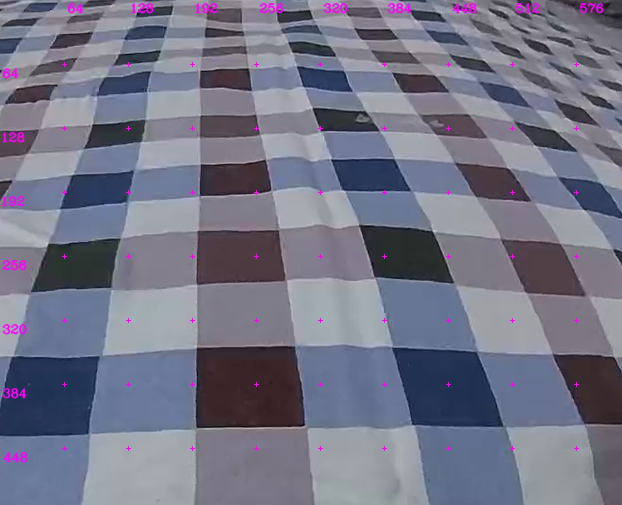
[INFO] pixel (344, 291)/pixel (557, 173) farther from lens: pixel (557, 173)
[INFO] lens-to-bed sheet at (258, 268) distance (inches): 6.5
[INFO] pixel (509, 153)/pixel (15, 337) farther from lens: pixel (509, 153)
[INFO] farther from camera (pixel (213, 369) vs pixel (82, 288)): pixel (82, 288)
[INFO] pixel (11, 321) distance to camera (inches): 5.6
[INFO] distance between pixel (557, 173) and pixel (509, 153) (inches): 0.9
